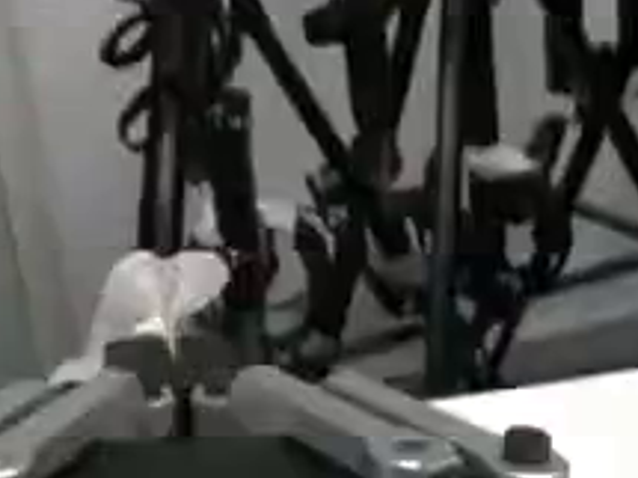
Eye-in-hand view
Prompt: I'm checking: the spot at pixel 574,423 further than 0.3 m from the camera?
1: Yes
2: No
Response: 1

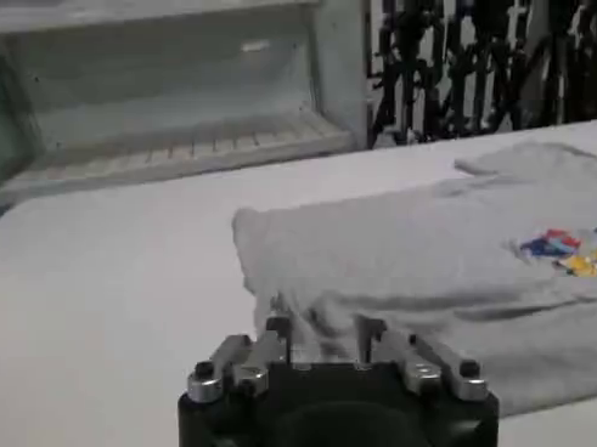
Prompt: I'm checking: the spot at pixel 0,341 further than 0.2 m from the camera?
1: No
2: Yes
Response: 2

